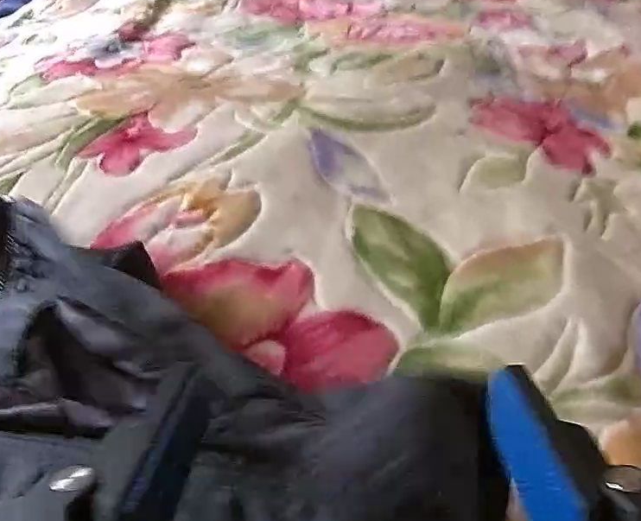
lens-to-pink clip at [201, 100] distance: Pink clip not visible
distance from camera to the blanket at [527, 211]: 325 mm
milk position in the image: Not in this picture
